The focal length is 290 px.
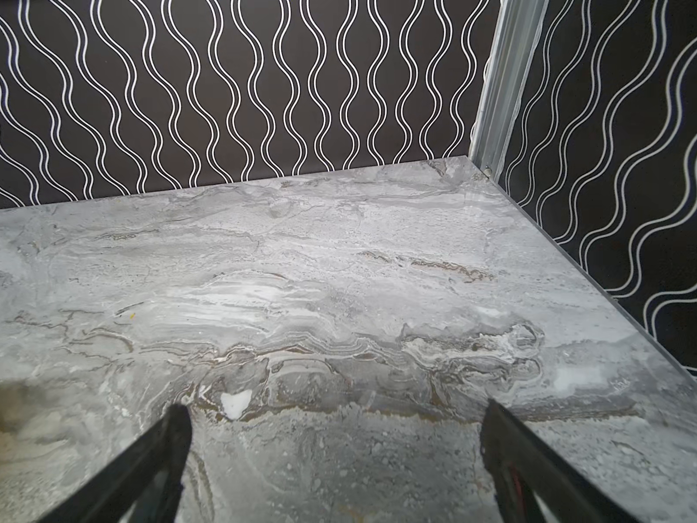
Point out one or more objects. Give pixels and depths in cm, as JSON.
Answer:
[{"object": "worktop", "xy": [296, 271], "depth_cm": 28.5}]

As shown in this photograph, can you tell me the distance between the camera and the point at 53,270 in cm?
30.2

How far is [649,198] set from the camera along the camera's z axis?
264 mm

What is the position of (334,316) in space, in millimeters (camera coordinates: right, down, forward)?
(-12, 43, 246)

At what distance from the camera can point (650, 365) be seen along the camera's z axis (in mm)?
206

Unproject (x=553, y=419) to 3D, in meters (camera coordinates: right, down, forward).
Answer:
(0.125, 0.090, 0.185)

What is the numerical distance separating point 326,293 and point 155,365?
14.3 centimetres

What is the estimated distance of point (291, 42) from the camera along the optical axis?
36.6cm

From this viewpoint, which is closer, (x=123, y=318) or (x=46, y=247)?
(x=123, y=318)

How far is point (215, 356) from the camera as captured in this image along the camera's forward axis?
0.734ft

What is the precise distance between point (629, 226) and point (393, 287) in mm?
234

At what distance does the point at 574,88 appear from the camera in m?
0.321

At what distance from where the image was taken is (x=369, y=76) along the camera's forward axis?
40.0cm

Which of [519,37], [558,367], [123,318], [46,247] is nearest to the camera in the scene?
[558,367]

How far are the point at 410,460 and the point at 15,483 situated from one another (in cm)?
23.4

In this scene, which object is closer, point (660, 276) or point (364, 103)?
point (660, 276)

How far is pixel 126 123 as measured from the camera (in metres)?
0.397

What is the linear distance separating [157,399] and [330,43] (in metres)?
0.408
